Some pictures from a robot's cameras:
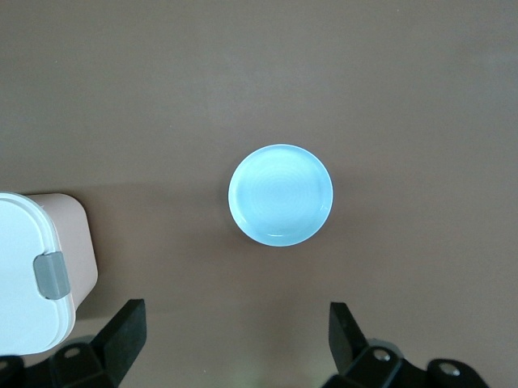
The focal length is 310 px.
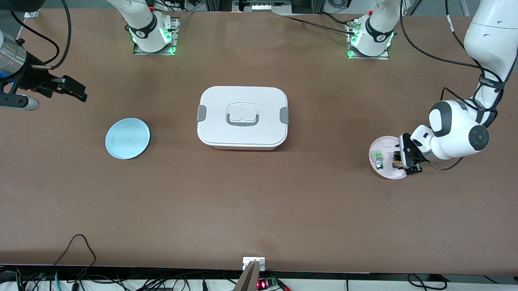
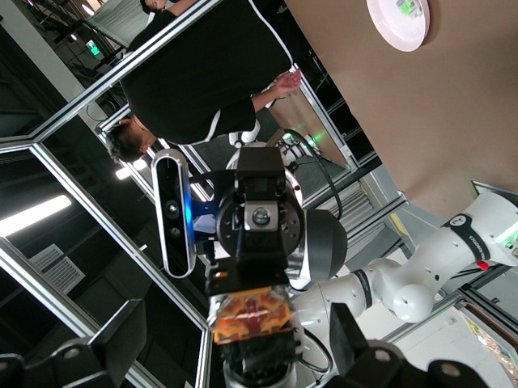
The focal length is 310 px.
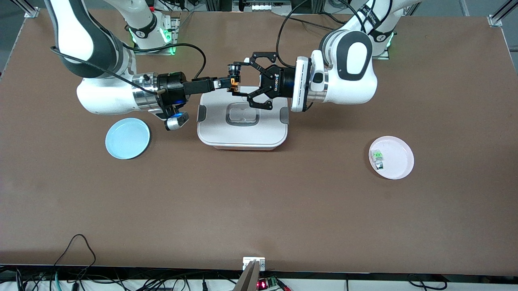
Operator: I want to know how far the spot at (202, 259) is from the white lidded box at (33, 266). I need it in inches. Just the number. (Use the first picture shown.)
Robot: 10.3
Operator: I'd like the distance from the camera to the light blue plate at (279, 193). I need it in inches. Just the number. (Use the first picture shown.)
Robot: 22.2
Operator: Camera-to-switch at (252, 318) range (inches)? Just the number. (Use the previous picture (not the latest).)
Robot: 7.8
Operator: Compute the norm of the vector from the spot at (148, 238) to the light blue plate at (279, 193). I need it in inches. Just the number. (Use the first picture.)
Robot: 10.1
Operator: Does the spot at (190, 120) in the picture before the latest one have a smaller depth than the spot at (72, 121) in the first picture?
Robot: No.
